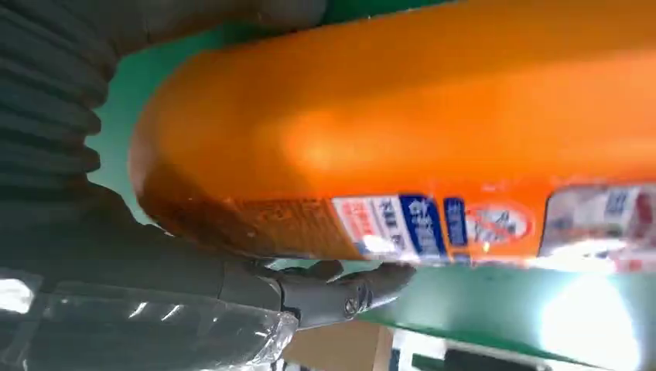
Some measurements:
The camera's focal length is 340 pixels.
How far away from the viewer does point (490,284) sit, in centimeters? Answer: 31.4 centimeters
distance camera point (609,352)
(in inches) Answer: 16.8 inches
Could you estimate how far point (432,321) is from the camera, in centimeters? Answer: 51.6 centimeters
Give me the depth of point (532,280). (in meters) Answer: 0.280 meters
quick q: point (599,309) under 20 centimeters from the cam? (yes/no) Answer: no
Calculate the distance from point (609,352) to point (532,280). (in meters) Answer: 0.272 meters
